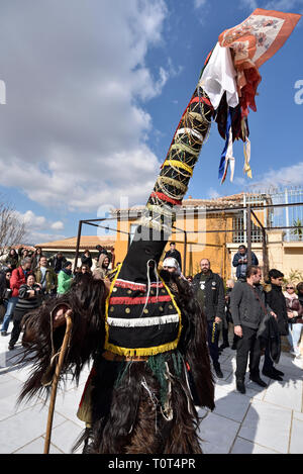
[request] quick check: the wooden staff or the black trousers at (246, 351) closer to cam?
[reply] The wooden staff.
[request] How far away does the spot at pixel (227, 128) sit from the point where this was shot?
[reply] 1.86 m.
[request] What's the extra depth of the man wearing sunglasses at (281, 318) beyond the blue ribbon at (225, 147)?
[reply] 2.54 m.
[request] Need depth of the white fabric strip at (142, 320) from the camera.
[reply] 1.68 m.
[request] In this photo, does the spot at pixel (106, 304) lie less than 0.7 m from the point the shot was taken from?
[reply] Nope.
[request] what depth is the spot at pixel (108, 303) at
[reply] 1.70 m.
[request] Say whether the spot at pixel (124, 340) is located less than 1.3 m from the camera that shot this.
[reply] Nope.
